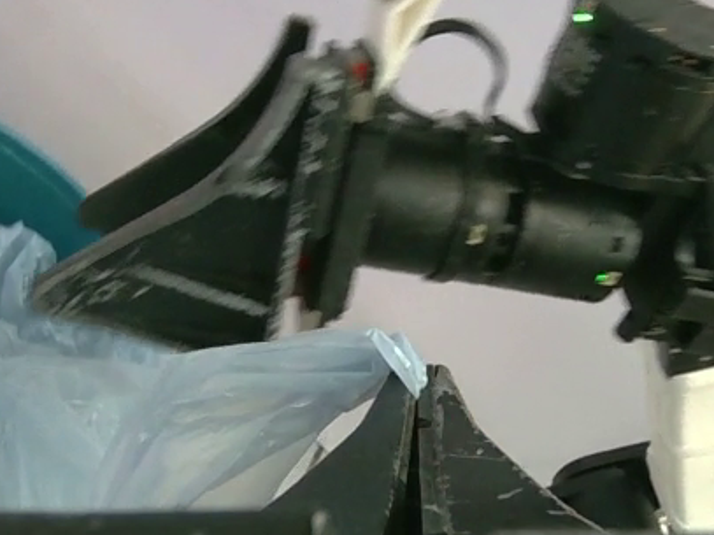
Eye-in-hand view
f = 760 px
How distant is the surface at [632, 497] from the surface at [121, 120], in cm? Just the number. 58.9
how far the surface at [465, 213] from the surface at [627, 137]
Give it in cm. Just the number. 5.9
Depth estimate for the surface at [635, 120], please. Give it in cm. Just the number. 23.9
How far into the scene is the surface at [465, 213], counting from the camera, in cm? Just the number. 26.2
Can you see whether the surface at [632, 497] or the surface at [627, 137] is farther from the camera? surface at [632, 497]
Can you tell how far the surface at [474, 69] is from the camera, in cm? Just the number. 65.6
